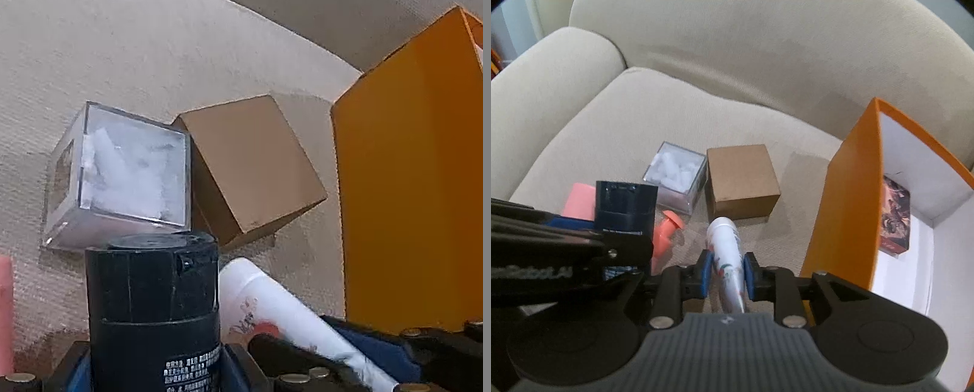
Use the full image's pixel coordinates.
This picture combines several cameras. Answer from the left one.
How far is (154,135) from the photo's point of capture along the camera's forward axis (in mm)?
197

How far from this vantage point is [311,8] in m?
0.375

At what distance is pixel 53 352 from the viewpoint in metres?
0.194

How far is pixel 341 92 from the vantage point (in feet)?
1.196

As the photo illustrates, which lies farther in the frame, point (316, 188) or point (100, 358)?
point (316, 188)

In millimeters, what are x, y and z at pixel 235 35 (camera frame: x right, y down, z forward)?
(-2, -100, 329)

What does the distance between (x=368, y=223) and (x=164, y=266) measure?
0.190 m

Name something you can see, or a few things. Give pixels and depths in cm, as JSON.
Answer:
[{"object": "upright dark bottle", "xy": [154, 367], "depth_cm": 11.6}]

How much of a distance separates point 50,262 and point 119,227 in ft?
0.135

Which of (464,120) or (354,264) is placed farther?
(354,264)

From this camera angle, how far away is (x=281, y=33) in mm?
362

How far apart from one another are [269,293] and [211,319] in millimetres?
75

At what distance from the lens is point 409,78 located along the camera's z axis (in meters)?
0.288

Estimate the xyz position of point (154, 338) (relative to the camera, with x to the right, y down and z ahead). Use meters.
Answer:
(-0.019, 0.032, 0.117)

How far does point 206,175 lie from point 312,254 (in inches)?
3.74

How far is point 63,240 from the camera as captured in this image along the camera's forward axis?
0.200m

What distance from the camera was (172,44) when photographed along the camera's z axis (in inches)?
11.61

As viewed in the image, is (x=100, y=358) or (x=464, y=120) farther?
(x=464, y=120)
